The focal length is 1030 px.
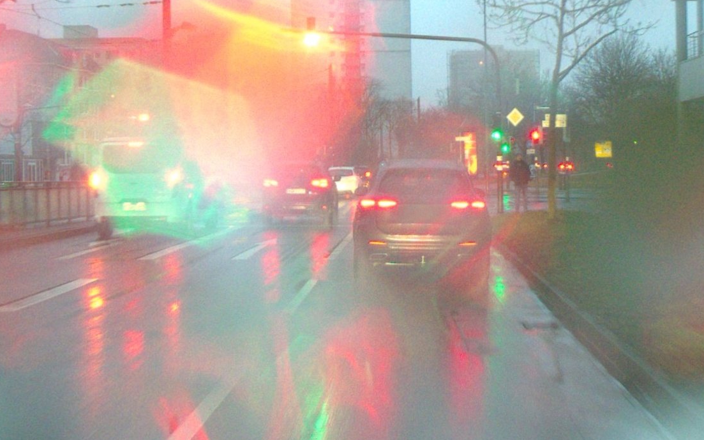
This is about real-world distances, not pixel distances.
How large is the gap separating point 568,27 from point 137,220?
10027mm

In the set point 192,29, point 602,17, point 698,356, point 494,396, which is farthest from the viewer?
point 192,29

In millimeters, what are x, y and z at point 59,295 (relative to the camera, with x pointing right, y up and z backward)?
(-3546, -862, -13134)

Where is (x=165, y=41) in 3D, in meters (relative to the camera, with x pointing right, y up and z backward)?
(-6.39, 5.87, -36.25)

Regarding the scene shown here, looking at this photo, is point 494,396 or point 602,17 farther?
point 602,17

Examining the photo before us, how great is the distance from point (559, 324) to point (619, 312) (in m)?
0.87

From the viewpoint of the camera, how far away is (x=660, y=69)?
68434 mm

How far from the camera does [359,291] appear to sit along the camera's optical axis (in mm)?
12995

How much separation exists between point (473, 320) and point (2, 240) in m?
10.8

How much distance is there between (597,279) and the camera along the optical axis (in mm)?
12028

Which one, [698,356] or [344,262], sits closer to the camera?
[698,356]

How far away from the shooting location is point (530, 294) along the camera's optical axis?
1288 cm

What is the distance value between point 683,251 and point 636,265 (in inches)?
32.2

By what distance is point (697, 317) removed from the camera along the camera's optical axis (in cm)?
853

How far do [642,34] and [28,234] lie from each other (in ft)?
45.2

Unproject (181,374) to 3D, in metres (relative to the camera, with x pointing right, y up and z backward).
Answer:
(-1.24, -1.08, -7.88)

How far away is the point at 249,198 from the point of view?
26558 mm

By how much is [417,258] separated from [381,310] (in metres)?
0.76

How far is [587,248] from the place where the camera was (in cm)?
1552

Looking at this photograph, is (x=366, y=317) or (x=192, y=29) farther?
(x=192, y=29)

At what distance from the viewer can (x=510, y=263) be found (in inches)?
511

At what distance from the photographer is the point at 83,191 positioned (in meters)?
22.2

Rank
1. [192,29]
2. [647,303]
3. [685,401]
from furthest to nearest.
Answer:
[192,29], [647,303], [685,401]
